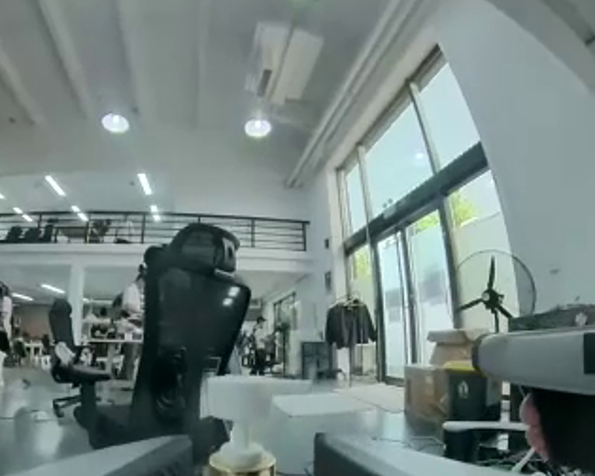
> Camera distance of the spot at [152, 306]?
Around 80.2 cm.
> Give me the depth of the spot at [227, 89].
Around 533.7 cm.
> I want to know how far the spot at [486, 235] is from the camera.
Around 345.8 cm.
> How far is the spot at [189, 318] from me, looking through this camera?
Around 88.6 cm.
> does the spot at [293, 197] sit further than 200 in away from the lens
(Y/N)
Y.
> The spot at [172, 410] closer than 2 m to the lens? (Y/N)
Y.
